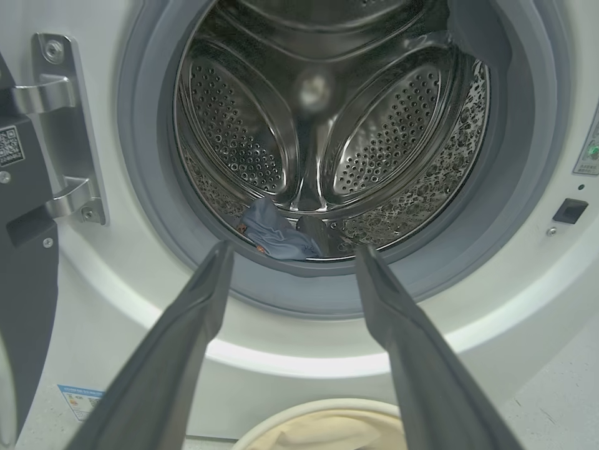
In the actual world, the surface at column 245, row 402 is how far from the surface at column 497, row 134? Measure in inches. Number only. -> 16.7
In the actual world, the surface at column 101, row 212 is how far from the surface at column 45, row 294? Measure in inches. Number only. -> 2.9
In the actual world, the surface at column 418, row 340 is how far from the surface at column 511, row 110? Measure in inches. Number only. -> 9.4
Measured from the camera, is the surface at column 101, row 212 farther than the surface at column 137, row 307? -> no
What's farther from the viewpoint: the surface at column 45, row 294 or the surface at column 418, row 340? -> surface at column 45, row 294
